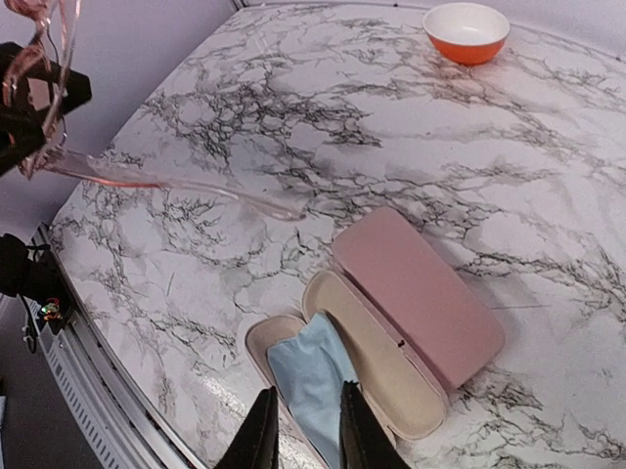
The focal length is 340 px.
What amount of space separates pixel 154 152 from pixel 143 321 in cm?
29.5

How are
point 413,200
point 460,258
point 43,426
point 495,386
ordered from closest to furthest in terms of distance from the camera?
point 495,386 → point 460,258 → point 413,200 → point 43,426

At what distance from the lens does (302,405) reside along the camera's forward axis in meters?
0.232

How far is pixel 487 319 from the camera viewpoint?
222mm

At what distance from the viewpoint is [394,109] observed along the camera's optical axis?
38.5 cm

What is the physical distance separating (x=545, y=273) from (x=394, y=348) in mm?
153

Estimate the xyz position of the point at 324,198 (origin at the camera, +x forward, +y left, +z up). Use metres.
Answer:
(0.360, -0.021, 0.036)

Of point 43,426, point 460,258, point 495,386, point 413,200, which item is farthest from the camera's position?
point 43,426

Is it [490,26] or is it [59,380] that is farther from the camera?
[59,380]

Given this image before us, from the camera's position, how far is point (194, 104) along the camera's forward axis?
55.2cm

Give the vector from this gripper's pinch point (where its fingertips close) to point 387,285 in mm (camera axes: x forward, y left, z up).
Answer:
(166, -64, 9)

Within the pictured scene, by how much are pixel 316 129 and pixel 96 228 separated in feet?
1.292

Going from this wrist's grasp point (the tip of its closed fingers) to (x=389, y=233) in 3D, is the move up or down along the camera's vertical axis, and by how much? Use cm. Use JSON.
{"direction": "up", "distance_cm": 5.1}

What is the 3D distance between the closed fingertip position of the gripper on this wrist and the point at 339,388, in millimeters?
167

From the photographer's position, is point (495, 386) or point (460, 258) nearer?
point (495, 386)

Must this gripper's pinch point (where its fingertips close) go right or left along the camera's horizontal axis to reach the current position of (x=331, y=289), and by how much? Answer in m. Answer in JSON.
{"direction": "right", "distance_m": 0.021}

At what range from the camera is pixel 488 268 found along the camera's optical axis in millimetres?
266

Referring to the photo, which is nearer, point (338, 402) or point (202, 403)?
point (338, 402)

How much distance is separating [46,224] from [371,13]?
797 mm

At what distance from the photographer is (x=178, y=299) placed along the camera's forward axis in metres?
0.366

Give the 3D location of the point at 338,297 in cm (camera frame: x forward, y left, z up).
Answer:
(27.9, -2.9, -5.5)

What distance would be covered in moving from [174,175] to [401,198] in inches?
12.90

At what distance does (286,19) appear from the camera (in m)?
0.600

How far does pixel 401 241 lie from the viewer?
27.4cm

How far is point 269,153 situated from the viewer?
0.420 metres

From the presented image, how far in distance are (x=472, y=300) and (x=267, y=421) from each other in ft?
0.687

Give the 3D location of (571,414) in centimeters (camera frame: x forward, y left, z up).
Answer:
(18.4, -21.4, -14.7)
